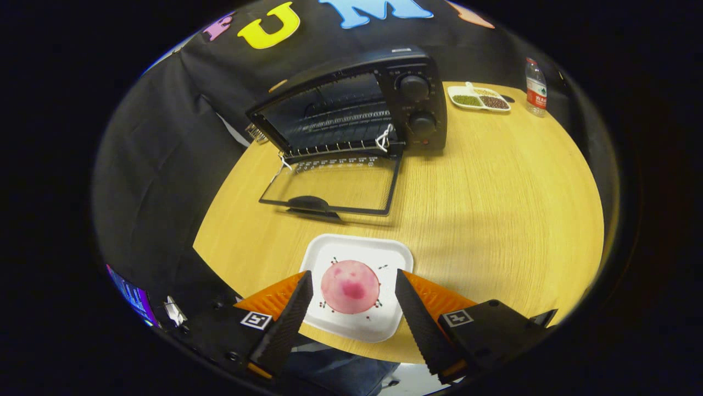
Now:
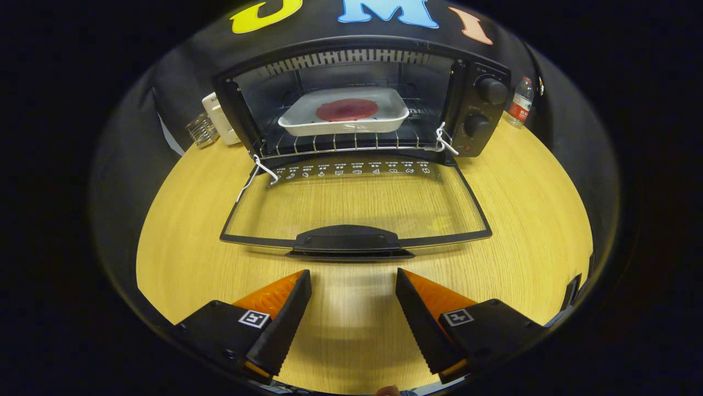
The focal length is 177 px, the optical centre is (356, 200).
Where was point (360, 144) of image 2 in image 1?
[340, 146]
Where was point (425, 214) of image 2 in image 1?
[374, 195]
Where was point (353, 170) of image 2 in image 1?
[339, 164]
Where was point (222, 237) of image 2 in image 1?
[259, 202]
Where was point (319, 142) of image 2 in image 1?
[319, 145]
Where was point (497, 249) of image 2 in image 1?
[428, 232]
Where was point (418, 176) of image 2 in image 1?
[381, 168]
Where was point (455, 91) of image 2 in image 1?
[388, 98]
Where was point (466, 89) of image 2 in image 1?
[394, 93]
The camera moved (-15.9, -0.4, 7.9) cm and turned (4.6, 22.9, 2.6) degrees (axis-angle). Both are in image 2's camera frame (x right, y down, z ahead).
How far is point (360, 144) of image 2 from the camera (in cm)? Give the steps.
Match in image 1: (340, 146)
Lens distortion: too large to triangulate
Depth by eye ≈ 20.5 cm
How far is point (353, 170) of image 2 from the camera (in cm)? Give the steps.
Match in image 1: (339, 164)
Lens distortion: small
With the camera's turn undone = (339, 164) rotated by (-4.6, -22.9, -2.6) degrees = (260, 178)
Parallax in x = 260 - 353 = -93 px
Pixels from centre = 260 - 356 = -96 px
Depth = (focal length × move right - pixels from centre × move ahead) / parallax = (177 × (-15.9) - (-96) × 7.9) / (-93) = (-2814.3 - (-758.4)) / (-93) = -2055.9 / (-93) = 22.1 cm
